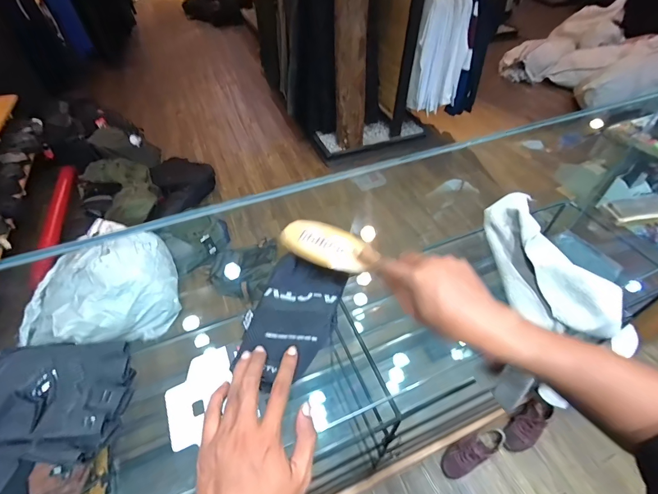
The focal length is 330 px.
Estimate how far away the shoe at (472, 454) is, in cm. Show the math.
Opposite edges: (443, 473), (500, 430)
Physical span parallel to the image plane ~ 28.3 cm
Span in pixels = sqrt((500 - 443)**2 + (473 - 430)**2) = 71 px
Distance from the camera = focal length * physical span / span in pixels = 330 * 28.3 / 71 = 131.5 cm
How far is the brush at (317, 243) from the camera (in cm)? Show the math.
Opposite edges: (279, 235), (366, 267)
Physical span parallel to the image plane ~ 12.4 cm
Span in pixels = sqrt((366 - 279)**2 + (267 - 235)**2) = 93 px
Distance from the camera = focal length * physical span / span in pixels = 330 * 12.4 / 93 = 44.0 cm
